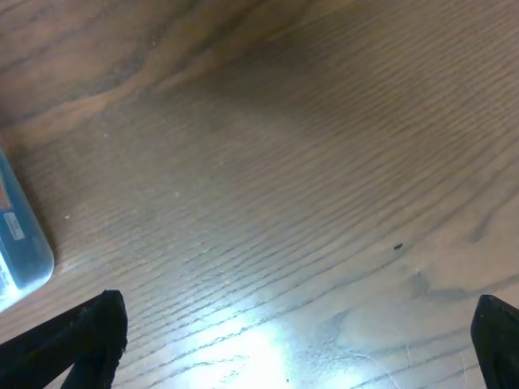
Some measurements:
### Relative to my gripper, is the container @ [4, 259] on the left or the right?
left

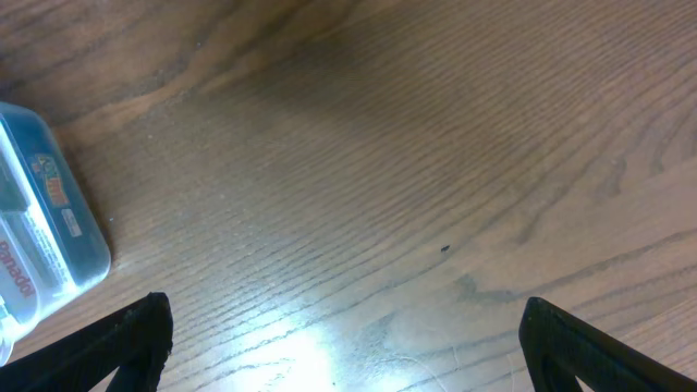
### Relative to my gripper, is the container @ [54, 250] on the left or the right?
left

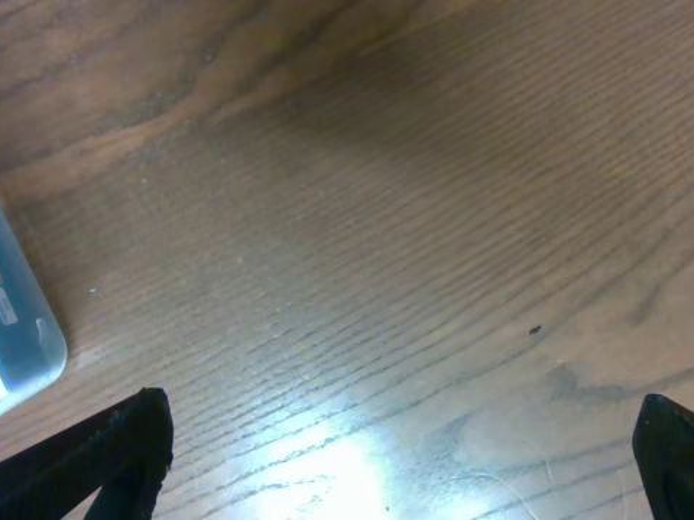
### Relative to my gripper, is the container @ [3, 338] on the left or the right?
left

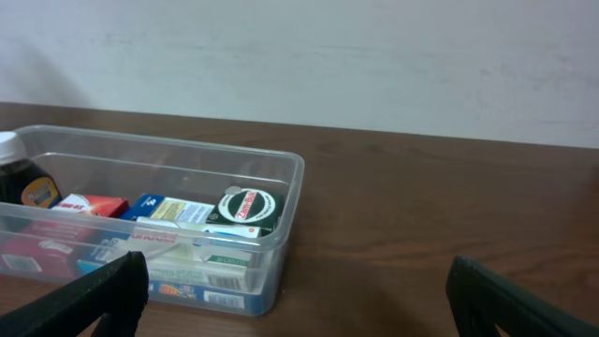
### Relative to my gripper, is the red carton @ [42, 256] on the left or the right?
left

